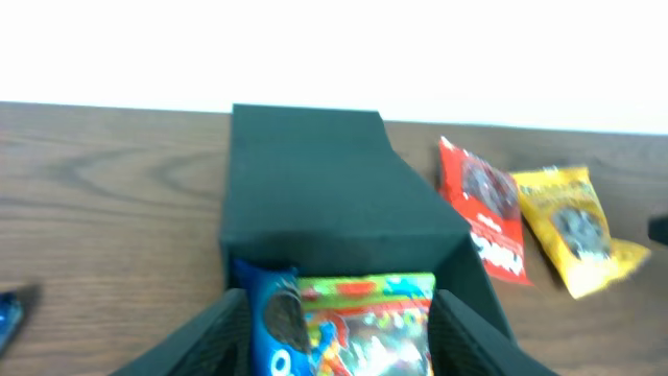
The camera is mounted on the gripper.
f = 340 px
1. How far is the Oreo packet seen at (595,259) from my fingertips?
Roughly 383 millimeters
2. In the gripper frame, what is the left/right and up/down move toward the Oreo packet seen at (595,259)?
276 millimeters right / 153 millimeters down
